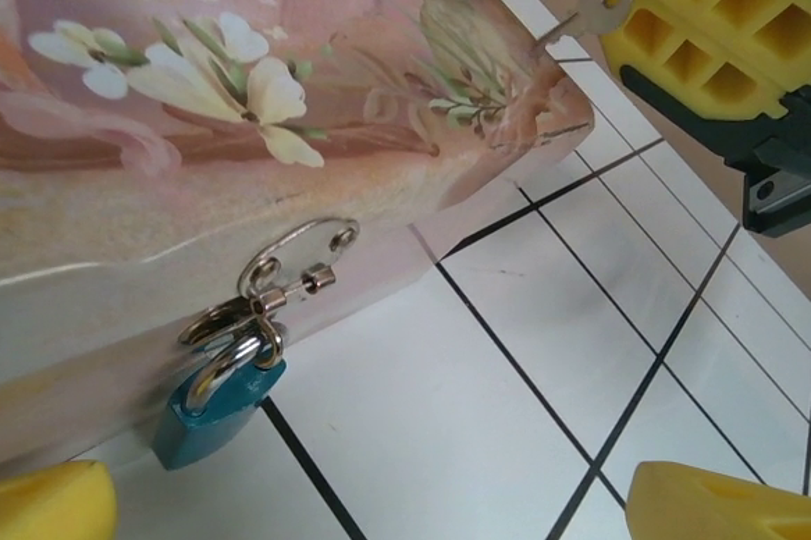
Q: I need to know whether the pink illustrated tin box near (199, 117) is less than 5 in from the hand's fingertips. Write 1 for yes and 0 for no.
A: 1
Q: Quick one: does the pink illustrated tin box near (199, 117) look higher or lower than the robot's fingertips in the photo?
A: Higher.
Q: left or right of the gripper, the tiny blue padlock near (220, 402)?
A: Left.
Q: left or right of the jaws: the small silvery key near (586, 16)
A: Right.
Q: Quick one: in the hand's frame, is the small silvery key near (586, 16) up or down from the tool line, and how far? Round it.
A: 7 cm up.
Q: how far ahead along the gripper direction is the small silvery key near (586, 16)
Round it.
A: 9 cm.
